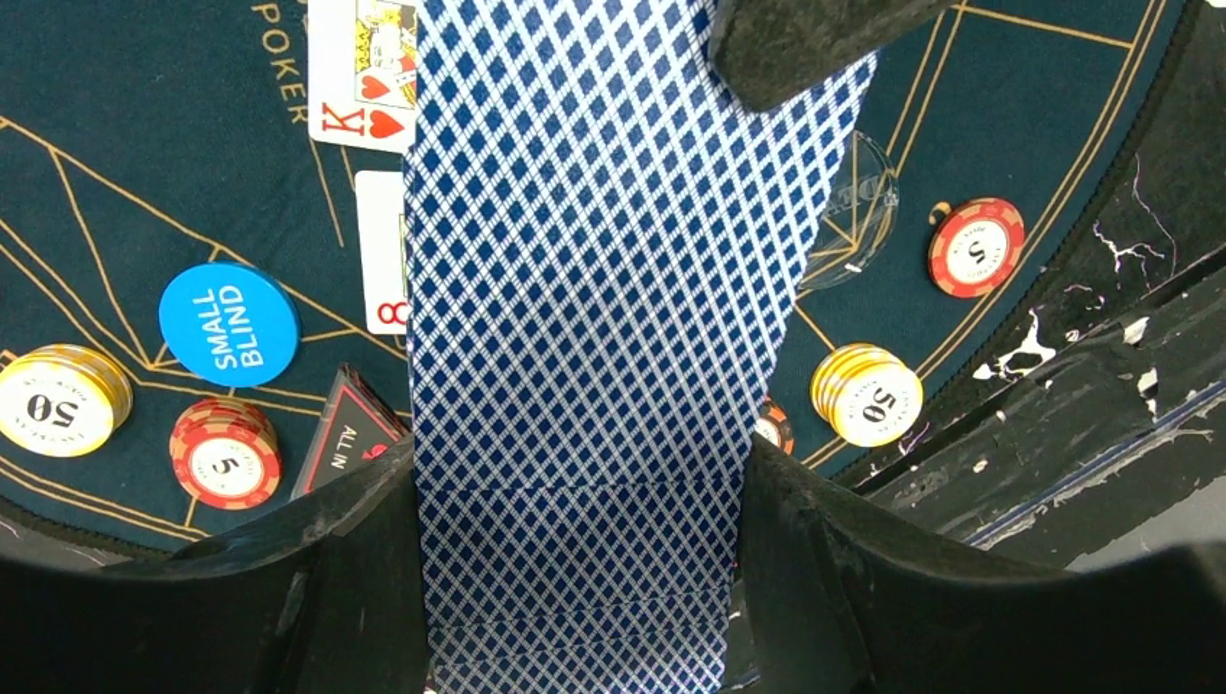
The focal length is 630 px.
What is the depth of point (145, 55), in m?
0.203
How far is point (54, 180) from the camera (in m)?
0.216
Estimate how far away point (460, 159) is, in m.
0.085
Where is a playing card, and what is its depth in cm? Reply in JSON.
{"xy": [376, 184], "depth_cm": 22.7}
